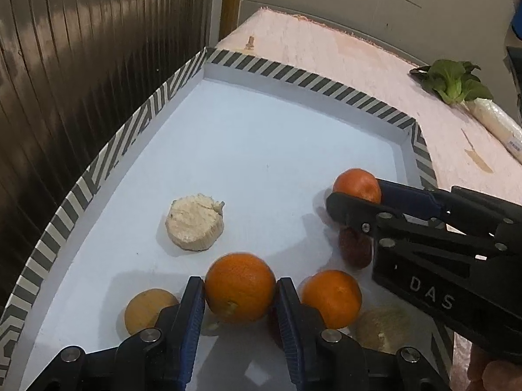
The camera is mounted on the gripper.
Question: Which side of the frame, left or right, would you cut away to lose the orange located at (241, 283) while keeping the round tan-yellow fruit located at (141, 312)?
Answer: right

Question: If the round tan-yellow fruit located at (141, 312) started tipping sideways toward the orange located at (241, 283), which side of the round tan-yellow fruit located at (141, 312), left or right as the camera sees it, would need a brace?
Answer: right

